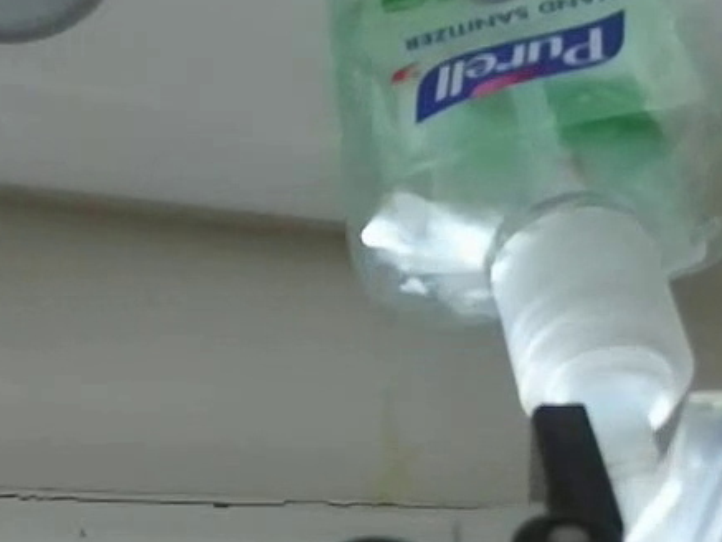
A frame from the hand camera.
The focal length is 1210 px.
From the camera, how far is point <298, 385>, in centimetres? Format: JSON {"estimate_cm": 35.0}
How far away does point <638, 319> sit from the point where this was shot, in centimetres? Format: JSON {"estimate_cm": 17.5}
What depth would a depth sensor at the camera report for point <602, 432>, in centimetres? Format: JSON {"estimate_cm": 17.1}
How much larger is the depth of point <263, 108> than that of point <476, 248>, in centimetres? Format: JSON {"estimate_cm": 14.5}
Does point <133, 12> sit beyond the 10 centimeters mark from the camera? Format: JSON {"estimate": true}
